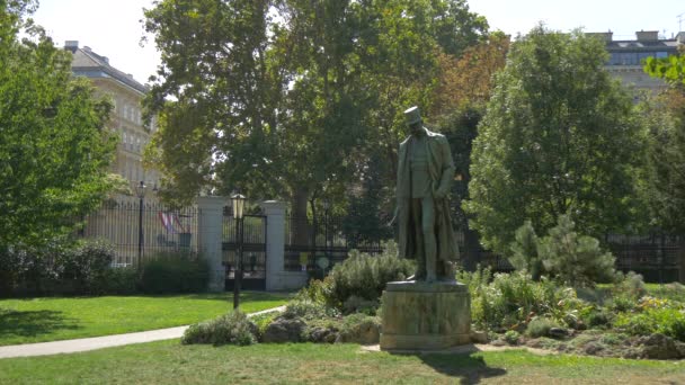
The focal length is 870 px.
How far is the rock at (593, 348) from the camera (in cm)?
1150.0
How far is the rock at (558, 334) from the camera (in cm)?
1268.0
